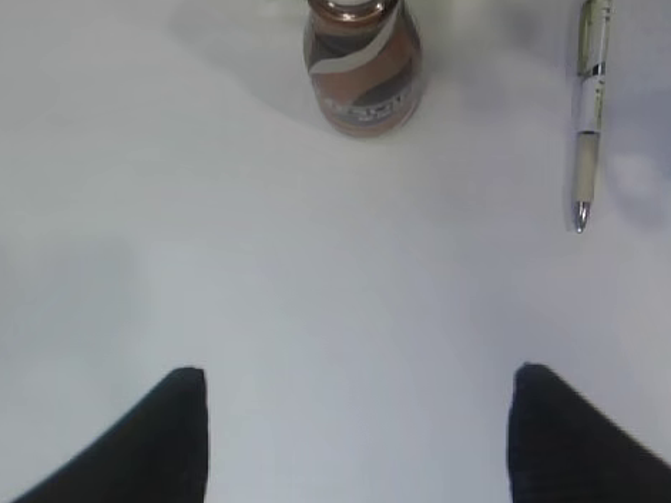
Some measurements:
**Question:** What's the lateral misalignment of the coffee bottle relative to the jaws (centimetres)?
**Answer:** 0.4 centimeters right.

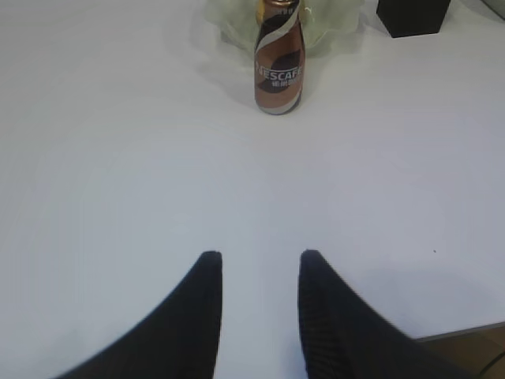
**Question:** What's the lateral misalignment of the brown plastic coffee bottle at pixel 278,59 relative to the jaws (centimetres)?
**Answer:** 2.2 centimeters right.

